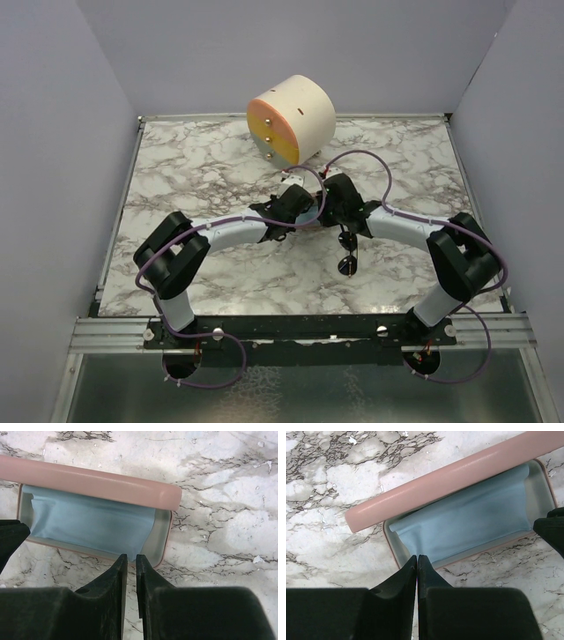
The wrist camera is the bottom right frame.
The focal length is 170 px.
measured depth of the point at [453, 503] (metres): 0.17
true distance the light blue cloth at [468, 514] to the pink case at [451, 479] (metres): 0.08
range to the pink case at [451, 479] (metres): 0.09
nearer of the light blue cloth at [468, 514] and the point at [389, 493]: point at [389, 493]
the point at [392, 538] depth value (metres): 0.18
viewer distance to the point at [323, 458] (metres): 0.18
